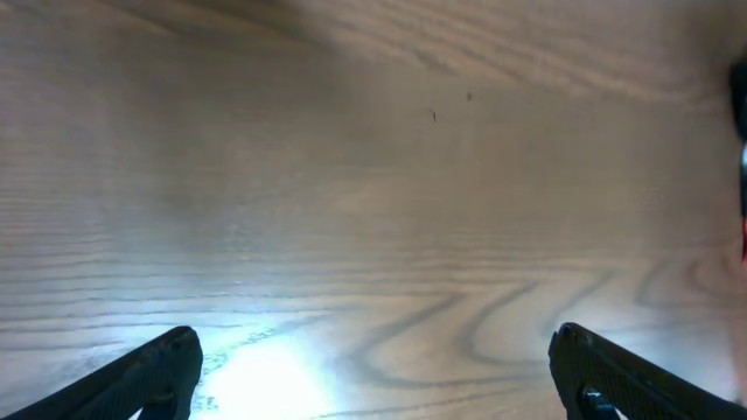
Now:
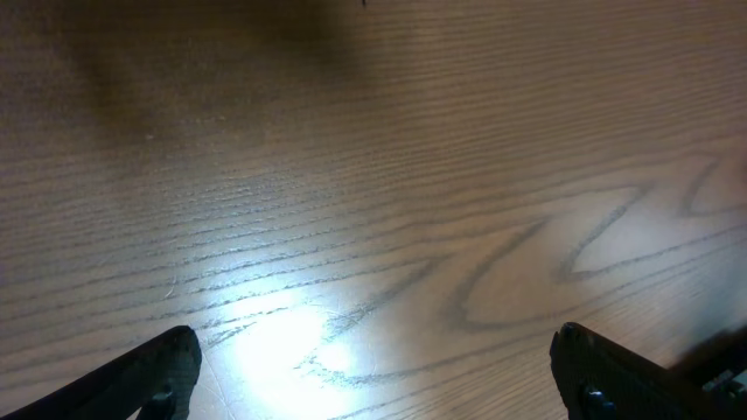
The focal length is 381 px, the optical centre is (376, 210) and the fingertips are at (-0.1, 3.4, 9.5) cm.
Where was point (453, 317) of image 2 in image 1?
[464, 346]
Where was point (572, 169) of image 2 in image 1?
[555, 250]
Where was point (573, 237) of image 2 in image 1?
[555, 302]
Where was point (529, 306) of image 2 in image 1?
[520, 350]
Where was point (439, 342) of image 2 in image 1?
[451, 364]
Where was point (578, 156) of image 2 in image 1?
[559, 241]
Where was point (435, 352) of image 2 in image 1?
[448, 372]
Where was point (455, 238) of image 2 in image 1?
[472, 282]
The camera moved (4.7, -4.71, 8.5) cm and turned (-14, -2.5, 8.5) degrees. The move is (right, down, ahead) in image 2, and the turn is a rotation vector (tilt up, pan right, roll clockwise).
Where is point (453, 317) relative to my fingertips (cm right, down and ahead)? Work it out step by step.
Same point in image 1: (464, 346)
Lens distortion: small
Without the rotation = (464, 346) rotated by (14, 2.5, -8.5) degrees = (489, 234)
Shift in y = 234 - 317 = -83 px
Pixels from centre = 234 - 210 = 24 px
Depth = (focal length · move down - pixels from centre · move ahead) / shift = (381 · (-4.71) - 24 · 8.5) / (-83) = (-1794.51 - 204) / (-83) = -1998.51 / (-83) = 24.1 cm
Right of the camera = (x - centre x) · depth / focal length = (453 - 376) · 24.1 / 381 = 4.9 cm
Down from the camera = (y - centre y) · depth / focal length = (317 - 210) · 24.1 / 381 = 6.8 cm
Offset = (right, down, depth) - fingertips = (4.9, 6.8, 24.1) - (-0.1, 3.4, 9.5) = (5.0, 3.4, 14.6) cm
Between the fingers? no
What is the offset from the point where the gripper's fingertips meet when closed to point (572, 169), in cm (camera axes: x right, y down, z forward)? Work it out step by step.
Same point in image 1: (555, 250)
Lens distortion: small
Without the rotation = (555, 250) rotated by (14, 2.5, -8.5) degrees = (575, 127)
Shift in y = 127 - 169 = -42 px
Pixels from centre = 127 - 210 = -83 px
Depth = (focal length · move down - pixels from centre · move ahead) / shift = (381 · (-4.71) - (-83) · 8.5) / (-42) = (-1794.51 - (-705.5)) / (-42) = -1089.01 / (-42) = 25.9 cm
Right of the camera ≈ 13.5 cm
Down from the camera ≈ -2.8 cm
Offset = (right, down, depth) - fingertips = (13.5, -2.8, 25.9) - (-0.1, 3.4, 9.5) = (13.6, -6.2, 16.4) cm
Between the fingers? no
